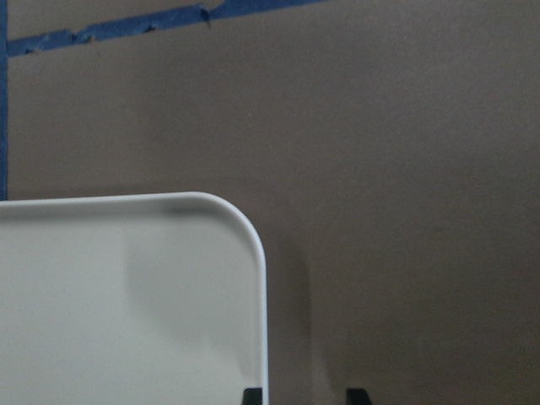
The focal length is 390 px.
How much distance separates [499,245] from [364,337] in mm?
67

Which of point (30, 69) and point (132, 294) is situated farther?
point (30, 69)

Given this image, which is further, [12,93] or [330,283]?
[12,93]

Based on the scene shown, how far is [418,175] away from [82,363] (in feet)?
0.619

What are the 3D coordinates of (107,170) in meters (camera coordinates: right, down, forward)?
(-0.086, -0.016, 0.205)

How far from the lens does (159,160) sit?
197 millimetres

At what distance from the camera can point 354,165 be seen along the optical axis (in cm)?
17.3

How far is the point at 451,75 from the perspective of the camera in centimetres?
16.5

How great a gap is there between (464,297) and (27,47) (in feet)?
0.854

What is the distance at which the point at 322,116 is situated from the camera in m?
0.178

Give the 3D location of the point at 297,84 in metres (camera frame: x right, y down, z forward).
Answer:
(0.012, -0.054, 0.181)

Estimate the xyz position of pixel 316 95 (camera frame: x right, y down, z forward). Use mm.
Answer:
(21, -48, 179)

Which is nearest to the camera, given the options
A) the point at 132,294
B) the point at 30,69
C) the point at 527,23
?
the point at 527,23

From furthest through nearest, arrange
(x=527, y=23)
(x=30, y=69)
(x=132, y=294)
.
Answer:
(x=30, y=69) → (x=132, y=294) → (x=527, y=23)

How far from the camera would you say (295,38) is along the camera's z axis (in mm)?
183

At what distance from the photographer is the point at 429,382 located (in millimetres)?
162

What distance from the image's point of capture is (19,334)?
8.26 inches

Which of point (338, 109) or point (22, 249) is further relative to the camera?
point (22, 249)

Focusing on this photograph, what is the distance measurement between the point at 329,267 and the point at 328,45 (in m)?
0.101

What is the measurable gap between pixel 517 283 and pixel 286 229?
0.096 meters

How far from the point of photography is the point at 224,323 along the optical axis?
182mm

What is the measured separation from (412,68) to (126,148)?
143 mm

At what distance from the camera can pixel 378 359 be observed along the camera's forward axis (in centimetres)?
16.7
